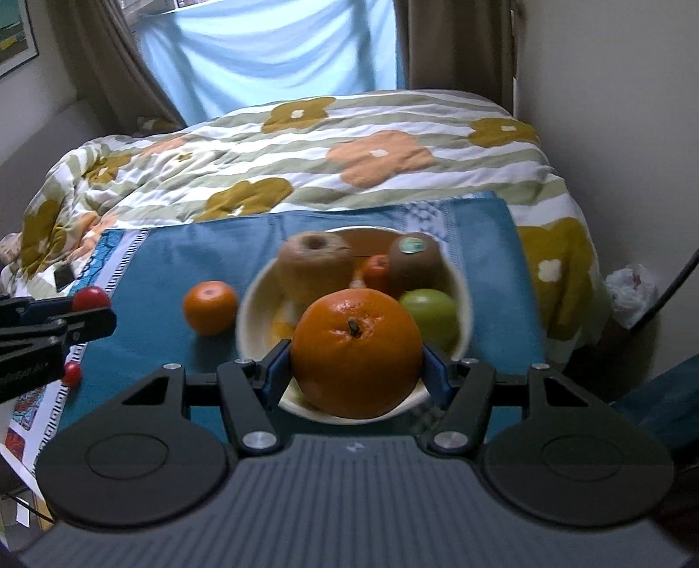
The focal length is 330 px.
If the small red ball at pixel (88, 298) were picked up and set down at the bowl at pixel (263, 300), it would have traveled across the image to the right.
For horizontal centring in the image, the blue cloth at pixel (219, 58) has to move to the right.
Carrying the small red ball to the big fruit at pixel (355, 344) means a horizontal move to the right in the frame.
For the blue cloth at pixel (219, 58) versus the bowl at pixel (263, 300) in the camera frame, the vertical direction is up.
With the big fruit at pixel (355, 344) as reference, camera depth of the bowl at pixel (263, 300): farther.
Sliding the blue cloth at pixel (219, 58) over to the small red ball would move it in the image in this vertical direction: down.
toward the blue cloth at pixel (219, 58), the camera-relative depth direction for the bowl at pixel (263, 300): farther
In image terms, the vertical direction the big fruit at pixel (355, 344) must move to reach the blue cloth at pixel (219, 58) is up.
